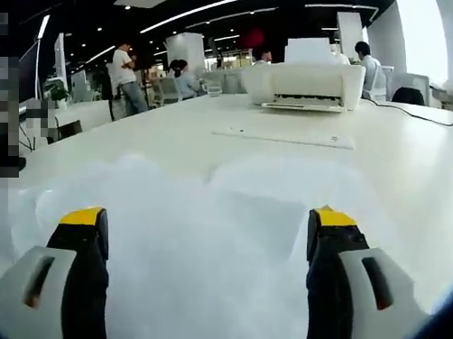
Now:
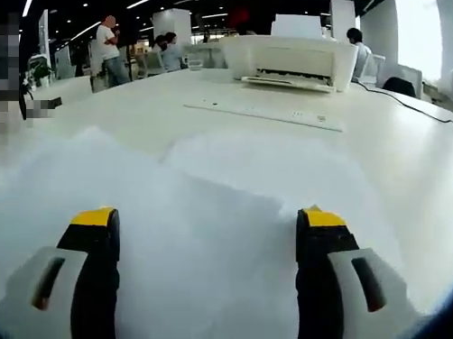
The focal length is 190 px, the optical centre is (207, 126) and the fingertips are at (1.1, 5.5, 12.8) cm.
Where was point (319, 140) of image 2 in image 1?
[334, 158]
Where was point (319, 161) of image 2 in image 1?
[334, 175]
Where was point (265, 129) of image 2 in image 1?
[288, 151]
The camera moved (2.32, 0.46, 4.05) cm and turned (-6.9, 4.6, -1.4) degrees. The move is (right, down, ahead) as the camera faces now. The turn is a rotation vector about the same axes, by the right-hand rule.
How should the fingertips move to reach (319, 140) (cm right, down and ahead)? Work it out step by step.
Match in image 1: (334, 158)
Lens distortion: too large to triangulate
Estimated depth ≈ 21.6 cm
Right of the camera ≈ 14.7 cm
Down from the camera ≈ 1.8 cm
From the fingertips = (right, down, depth) − fingertips = (14.7, 1.8, 21.6) − (1.1, 5.5, 12.8) = (13.6, -3.7, 8.8) cm
Between the fingers? no
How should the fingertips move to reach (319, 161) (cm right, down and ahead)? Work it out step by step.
Match in image 1: (334, 175)
Lens distortion: too large to triangulate
Estimated depth ≈ 17.2 cm
Right of the camera ≈ 11.8 cm
Down from the camera ≈ 3.7 cm
From the fingertips = (right, down, depth) − fingertips = (11.8, 3.7, 17.2) − (1.1, 5.5, 12.8) = (10.7, -1.8, 4.4) cm
Between the fingers? no
